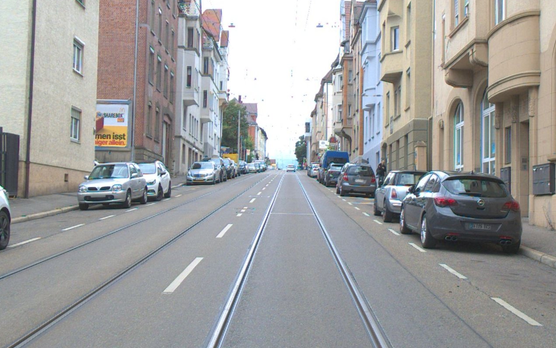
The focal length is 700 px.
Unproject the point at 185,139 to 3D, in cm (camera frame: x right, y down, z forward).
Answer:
(-794, -278, 6064)

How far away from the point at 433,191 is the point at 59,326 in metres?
8.67

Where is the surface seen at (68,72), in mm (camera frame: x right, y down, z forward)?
(-8377, -3864, 28366)

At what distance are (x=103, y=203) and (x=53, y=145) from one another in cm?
604

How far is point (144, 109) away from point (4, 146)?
20012 mm

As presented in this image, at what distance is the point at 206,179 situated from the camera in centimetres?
4535

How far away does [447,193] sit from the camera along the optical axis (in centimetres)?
1283

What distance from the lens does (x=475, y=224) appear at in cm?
1267

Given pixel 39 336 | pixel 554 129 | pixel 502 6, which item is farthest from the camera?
pixel 502 6

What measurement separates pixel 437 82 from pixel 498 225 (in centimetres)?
1731

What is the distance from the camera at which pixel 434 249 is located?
1307 cm

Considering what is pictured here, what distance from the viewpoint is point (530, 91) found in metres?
17.4

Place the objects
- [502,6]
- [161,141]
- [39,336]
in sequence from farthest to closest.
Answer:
[161,141] > [502,6] > [39,336]

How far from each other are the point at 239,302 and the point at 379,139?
39917 mm

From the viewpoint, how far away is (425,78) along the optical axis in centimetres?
3409

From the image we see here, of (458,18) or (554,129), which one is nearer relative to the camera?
(554,129)

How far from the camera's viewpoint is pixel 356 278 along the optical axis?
31.6 ft

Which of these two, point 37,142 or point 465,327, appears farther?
point 37,142

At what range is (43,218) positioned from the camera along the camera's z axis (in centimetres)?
1917

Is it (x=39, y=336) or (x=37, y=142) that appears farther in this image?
(x=37, y=142)

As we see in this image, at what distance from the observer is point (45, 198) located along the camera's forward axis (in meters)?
25.3

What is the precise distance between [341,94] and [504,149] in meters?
59.7

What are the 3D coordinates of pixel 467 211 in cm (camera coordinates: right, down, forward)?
(345, 65, 1274)
